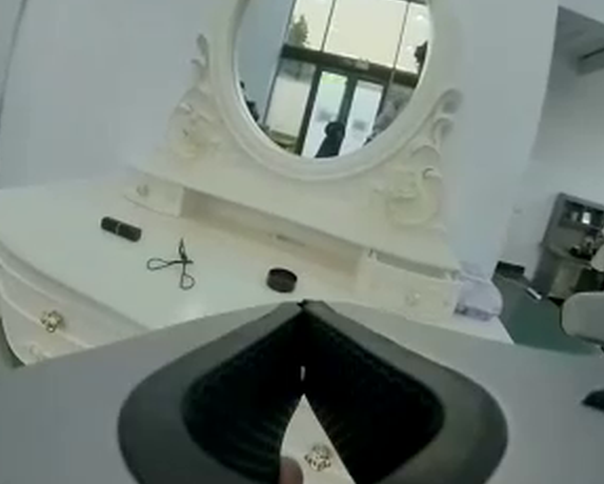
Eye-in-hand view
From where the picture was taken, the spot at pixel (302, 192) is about 69.4 cm away.
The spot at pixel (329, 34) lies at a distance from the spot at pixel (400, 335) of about 70.9 cm.
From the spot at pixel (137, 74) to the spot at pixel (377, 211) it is 70.6 cm.
